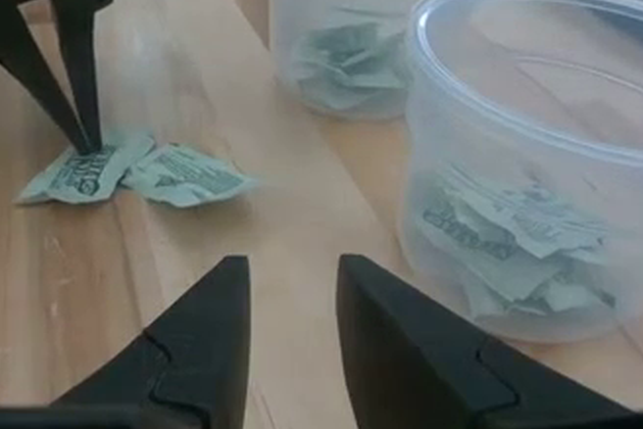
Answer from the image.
Estimate how far from the lens the small crinkly green-and-white packet near (177, 177) is. Report lengths in centimetres. Tell me briefly. Answer: 26.5 centimetres.
How far should you strafe to line up with the small crinkly green-and-white packet near (177, 177)? Report lengths in centimetres. Tell me briefly. Answer: Roughly 3.4 centimetres to the left.
